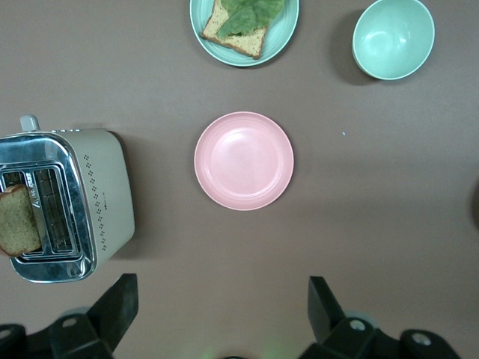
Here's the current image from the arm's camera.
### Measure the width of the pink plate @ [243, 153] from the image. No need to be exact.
~198mm

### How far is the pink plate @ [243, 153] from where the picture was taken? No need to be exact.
~594mm

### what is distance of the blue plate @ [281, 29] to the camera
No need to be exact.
~542mm

